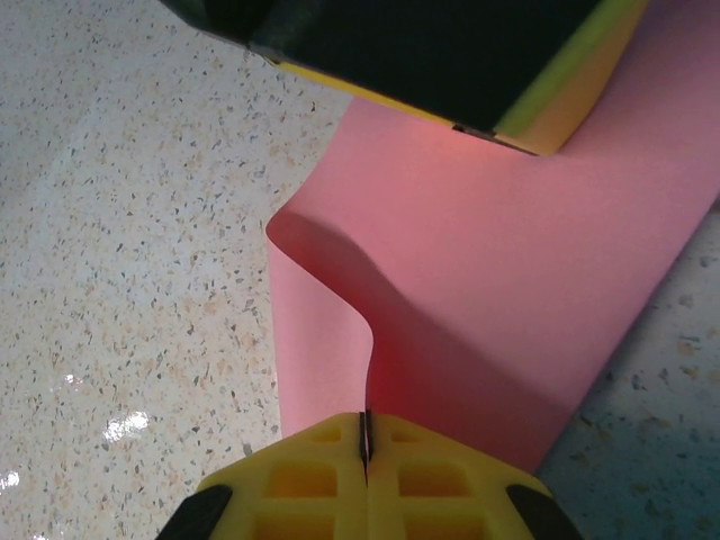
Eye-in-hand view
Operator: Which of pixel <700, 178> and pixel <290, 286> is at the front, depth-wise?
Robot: pixel <700, 178>
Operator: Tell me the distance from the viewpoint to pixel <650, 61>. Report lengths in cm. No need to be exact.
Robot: 9
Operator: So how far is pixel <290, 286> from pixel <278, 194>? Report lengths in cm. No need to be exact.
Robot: 3
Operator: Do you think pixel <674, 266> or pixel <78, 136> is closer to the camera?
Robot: pixel <674, 266>
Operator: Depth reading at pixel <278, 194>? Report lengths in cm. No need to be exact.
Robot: 14
